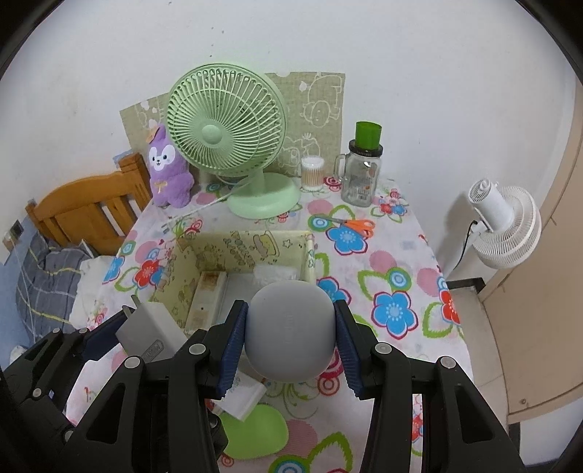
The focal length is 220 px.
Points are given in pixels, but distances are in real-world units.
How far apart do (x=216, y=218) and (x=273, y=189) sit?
14.7cm

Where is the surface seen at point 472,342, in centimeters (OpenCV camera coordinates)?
(102.5, 52.4, 86.5)

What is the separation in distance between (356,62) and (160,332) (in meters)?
0.574

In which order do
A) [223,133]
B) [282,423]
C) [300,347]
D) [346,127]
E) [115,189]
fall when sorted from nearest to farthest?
[300,347], [282,423], [223,133], [346,127], [115,189]

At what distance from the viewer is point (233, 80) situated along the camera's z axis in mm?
237

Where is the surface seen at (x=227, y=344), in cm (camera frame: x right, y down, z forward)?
(-2.5, 3.7, 8.0)

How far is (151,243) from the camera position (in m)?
0.445

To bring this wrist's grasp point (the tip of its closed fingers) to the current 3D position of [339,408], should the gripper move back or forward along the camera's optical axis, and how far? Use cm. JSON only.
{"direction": "forward", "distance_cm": 9.9}

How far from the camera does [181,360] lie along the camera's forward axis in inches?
2.68

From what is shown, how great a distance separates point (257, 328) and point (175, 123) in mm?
347

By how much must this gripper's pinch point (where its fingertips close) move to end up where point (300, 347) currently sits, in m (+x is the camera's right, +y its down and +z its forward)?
(0.004, 0.009, -0.031)

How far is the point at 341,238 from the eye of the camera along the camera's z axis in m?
0.424

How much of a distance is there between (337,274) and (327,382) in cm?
17.8

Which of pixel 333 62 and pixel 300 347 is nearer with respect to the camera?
pixel 300 347

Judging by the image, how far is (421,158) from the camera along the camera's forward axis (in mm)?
528

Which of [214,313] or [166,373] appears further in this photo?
[214,313]

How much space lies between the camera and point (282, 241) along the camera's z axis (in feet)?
1.018

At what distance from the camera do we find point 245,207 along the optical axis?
48.1 centimetres

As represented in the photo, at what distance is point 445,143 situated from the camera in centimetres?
47.8

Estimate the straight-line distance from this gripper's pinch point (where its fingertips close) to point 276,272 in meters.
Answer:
0.136

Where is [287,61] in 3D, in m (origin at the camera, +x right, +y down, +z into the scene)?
(-0.005, -0.412, 0.364)

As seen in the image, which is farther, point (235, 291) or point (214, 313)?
point (235, 291)

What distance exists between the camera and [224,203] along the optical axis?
20.61 inches

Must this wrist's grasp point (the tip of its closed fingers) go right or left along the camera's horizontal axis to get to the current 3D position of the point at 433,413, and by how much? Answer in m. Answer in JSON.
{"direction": "right", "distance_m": 0.047}

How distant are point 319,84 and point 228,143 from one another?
0.283 metres

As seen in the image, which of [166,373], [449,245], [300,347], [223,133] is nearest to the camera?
[166,373]

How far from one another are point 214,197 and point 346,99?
16.17 inches
